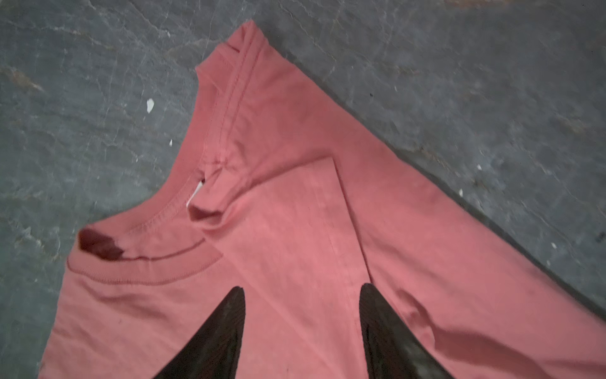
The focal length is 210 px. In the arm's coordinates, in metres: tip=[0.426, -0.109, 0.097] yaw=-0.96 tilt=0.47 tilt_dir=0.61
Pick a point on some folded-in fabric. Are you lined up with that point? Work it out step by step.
Folded-in fabric: at (295, 213)
Going straight down, the gripper lands at: (300, 247)
Error right in the image ≈ -0.004 m
Error up in the image ≈ 0.027 m
Image right, in the arm's axes = (cos(yaw), sin(yaw)) = (cos(-0.96), sin(-0.96)) = (0.574, -0.819)
Image up, in the arm's axes = (-sin(yaw), cos(yaw)) = (0.819, 0.574)
Move = error right × image right + error up × image up = -0.004 × (0.574, -0.819) + 0.027 × (0.819, 0.574) = (0.020, 0.019) m
New position = tip + move = (0.426, -0.109) + (0.020, 0.019) = (0.446, -0.090) m
Distance to move = √(0.020² + 0.019²) = 0.028 m
Lined up (within 0.02 m)? 0.028 ≥ 0.02, so no
